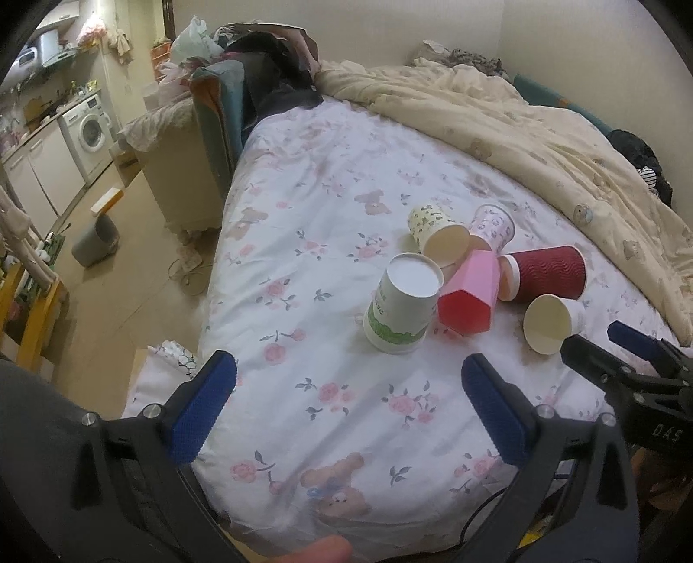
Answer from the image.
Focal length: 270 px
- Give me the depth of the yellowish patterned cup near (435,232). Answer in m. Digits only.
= 0.299
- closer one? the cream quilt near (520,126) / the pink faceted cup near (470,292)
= pink faceted cup
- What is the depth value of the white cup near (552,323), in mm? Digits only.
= 239
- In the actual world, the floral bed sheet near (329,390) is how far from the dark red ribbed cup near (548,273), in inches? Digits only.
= 11.4
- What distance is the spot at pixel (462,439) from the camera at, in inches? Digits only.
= 7.8
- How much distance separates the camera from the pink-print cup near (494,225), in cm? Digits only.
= 31.9
